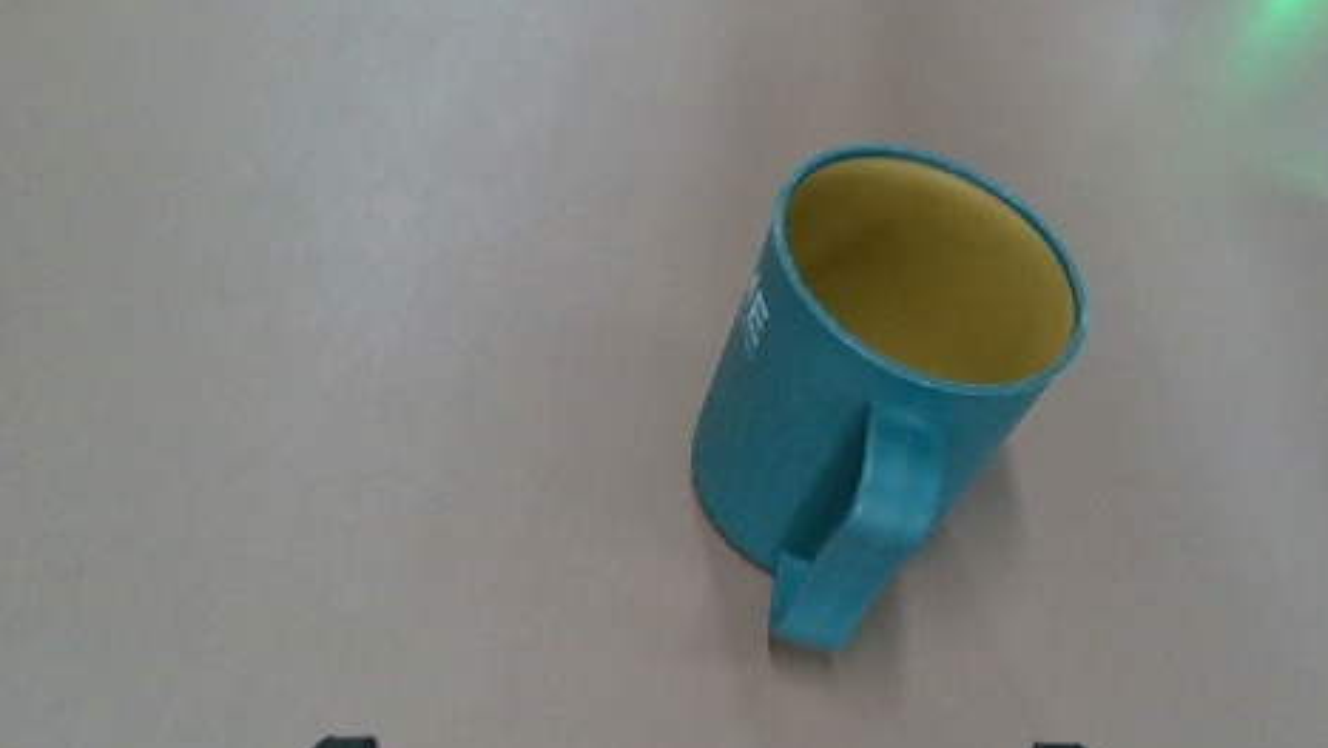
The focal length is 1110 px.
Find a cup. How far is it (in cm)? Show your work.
Location: (914, 305)
Edge pixels: (722, 533), (997, 184)
Apparent size = sqrt((997 - 722)^2 + (533 - 184)^2) = 444 px
Actual size: about 11.8 cm
Distance from the camera = focal length * actual size / apparent size = 1110 * 11.8 / 444 = 29.5 cm
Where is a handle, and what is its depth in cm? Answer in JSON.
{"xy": [823, 595], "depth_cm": 25.9}
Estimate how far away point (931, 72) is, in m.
0.506
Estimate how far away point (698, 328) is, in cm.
35.6
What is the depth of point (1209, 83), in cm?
58.5
